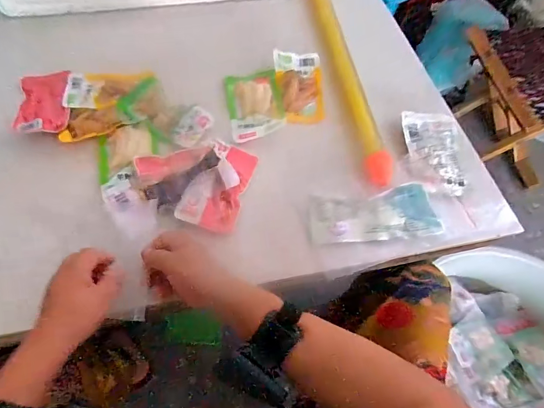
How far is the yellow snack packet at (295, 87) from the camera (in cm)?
53.3
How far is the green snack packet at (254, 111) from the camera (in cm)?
52.3
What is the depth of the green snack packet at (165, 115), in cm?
51.2
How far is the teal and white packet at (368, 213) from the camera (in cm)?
44.9
